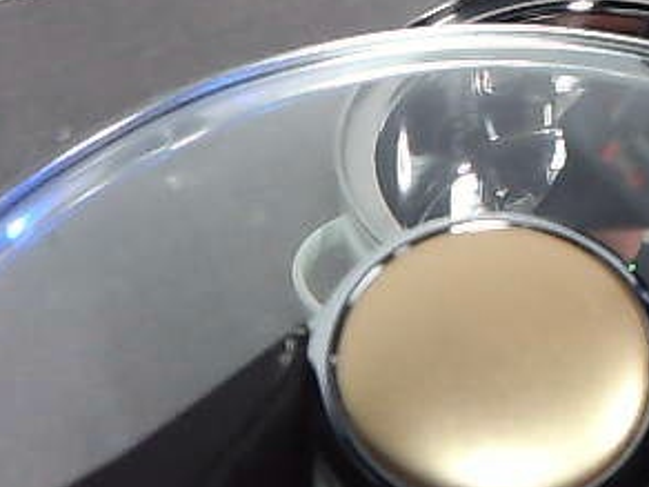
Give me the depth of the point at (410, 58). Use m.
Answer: 0.206
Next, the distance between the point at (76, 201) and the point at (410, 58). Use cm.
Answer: 6.9
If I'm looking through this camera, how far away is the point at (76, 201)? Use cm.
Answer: 19.5
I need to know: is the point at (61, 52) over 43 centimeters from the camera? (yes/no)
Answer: yes
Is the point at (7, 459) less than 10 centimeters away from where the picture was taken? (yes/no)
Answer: no
